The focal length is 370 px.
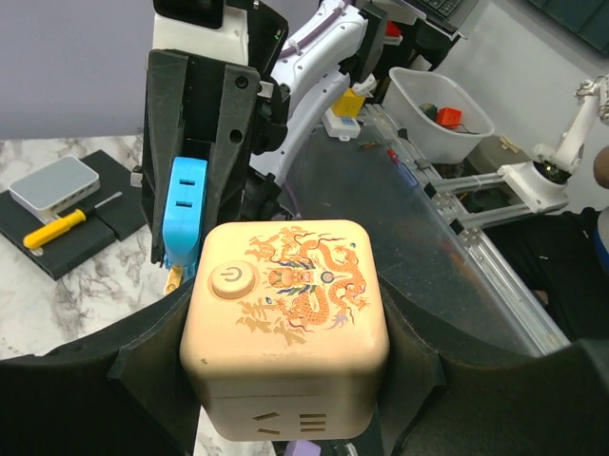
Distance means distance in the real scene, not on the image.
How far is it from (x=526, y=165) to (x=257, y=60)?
0.91m

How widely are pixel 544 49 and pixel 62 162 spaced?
95.86 inches

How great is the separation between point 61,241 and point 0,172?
0.19 metres

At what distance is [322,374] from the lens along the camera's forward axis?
96 mm

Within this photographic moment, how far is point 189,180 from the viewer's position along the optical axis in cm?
18.4

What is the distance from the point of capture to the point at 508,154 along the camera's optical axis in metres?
2.12

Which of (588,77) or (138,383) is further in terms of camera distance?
(588,77)

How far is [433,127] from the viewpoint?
1.06m

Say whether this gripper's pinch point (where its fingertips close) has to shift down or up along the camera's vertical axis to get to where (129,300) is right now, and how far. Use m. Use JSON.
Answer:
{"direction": "down", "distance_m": 0.079}

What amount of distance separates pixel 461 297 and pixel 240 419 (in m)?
0.69

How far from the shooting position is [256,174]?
543mm

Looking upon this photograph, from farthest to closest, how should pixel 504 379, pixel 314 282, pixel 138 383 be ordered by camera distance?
pixel 314 282
pixel 138 383
pixel 504 379

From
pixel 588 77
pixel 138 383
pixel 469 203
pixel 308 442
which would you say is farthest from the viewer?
pixel 588 77

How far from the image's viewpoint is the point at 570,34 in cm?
193.3

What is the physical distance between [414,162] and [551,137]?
1.63 metres

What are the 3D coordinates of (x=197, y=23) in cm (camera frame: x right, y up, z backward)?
(-6.9, 13.0, -23.0)

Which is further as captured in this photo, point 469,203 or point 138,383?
point 469,203

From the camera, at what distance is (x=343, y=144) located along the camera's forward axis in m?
0.91

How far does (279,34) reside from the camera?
296mm

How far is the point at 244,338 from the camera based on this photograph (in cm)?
9.8

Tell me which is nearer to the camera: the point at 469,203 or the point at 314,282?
the point at 314,282

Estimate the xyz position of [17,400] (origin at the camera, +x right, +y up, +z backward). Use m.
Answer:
(-0.038, -0.022, -0.049)

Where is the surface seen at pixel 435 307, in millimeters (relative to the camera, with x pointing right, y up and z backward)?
(238, -139, -693)

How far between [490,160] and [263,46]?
203.6 cm

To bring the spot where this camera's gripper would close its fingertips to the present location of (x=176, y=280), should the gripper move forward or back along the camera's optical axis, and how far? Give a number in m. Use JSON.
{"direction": "forward", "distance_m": 0.038}

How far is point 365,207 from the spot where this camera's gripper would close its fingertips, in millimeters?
667

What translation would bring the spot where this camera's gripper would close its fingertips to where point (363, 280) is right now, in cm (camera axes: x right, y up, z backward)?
(2.4, 0.4, 3.8)
